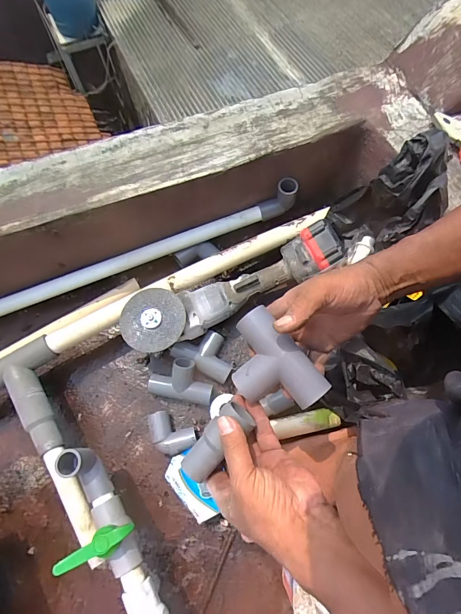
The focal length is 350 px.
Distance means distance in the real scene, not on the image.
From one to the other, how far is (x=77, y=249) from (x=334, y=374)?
450 mm

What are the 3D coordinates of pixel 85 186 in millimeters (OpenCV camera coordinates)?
(-201, -168, 506)

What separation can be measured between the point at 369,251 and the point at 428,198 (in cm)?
15.6

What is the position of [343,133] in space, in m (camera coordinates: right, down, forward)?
(0.178, -0.269, 0.548)

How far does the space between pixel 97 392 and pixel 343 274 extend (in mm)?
441

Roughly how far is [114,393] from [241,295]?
0.27 metres

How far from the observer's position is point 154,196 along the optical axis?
0.53m

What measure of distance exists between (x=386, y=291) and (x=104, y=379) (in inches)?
18.12

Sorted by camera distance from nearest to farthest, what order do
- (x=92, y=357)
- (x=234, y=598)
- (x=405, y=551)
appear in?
(x=405, y=551), (x=234, y=598), (x=92, y=357)

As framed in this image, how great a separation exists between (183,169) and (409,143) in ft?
1.00

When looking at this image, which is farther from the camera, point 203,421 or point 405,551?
point 203,421

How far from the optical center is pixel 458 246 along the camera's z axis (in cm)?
35.1

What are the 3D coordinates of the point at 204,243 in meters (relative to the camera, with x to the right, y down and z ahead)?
(-0.046, -0.112, 0.630)

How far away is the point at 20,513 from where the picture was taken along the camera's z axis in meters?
0.54

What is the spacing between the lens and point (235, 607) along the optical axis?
1.626ft

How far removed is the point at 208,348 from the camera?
0.58 m

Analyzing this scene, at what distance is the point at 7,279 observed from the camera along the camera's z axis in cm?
56.7

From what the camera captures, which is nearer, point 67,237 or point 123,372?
point 67,237

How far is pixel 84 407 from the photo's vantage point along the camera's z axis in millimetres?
584

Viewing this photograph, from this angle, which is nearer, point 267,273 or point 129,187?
point 129,187

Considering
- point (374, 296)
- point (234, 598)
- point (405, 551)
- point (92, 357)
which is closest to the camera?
point (405, 551)

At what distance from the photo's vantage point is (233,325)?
0.62m

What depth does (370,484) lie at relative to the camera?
0.21 metres
